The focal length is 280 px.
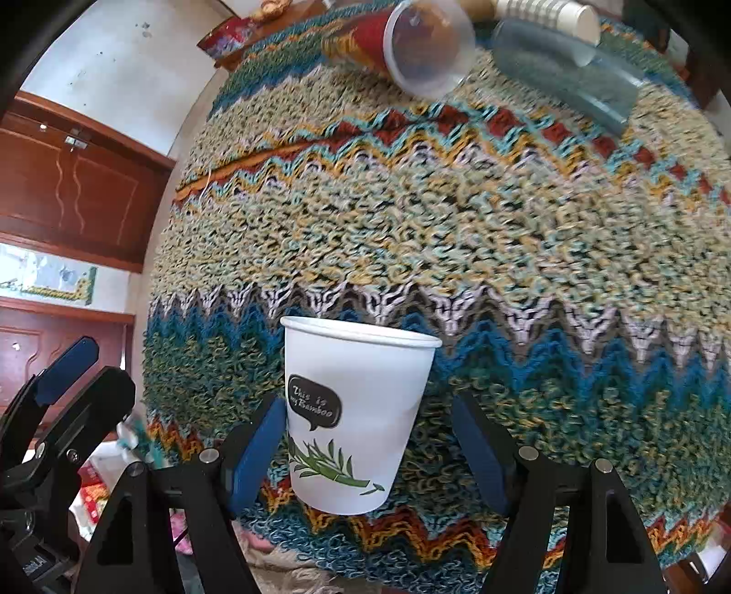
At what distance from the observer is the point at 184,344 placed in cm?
22.9

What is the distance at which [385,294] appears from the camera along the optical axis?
0.16m

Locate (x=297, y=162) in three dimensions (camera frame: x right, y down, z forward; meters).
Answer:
(-0.058, -0.129, 0.196)

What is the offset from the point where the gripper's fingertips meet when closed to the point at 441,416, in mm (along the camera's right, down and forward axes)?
(38, 15, 16)

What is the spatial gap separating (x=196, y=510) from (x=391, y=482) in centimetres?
9.4

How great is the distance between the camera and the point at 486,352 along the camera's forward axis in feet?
0.46

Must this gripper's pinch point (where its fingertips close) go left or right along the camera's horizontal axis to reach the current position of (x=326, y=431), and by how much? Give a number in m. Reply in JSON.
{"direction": "left", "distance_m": 0.018}

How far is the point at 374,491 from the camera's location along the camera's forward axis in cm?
11.3

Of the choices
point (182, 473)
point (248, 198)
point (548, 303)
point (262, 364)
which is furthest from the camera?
point (248, 198)

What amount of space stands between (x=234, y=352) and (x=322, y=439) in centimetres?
13.2

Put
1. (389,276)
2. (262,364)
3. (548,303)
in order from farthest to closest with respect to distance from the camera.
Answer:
1. (262,364)
2. (389,276)
3. (548,303)

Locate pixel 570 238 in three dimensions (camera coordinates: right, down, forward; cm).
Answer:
(11.6, -4.8, 12.7)

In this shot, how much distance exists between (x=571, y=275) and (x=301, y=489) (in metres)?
0.18

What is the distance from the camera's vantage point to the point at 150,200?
1389 mm

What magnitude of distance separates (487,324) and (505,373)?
28 mm

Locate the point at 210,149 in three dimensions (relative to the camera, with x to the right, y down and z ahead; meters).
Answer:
(-0.191, -0.208, 0.250)

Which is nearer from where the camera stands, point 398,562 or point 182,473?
point 182,473

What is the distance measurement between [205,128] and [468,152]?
0.35 meters

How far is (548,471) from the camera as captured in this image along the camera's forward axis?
0.06 metres

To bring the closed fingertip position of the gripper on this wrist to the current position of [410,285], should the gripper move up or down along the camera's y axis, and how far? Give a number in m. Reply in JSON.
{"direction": "up", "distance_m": 0.058}

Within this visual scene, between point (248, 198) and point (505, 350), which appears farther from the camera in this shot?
point (248, 198)

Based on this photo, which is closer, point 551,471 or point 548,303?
point 551,471

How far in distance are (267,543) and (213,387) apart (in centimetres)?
14.2

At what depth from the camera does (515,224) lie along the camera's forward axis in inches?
5.47

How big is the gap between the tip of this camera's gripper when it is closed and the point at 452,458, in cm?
6.1

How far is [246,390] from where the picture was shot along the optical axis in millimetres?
194

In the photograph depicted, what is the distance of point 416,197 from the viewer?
0.16m
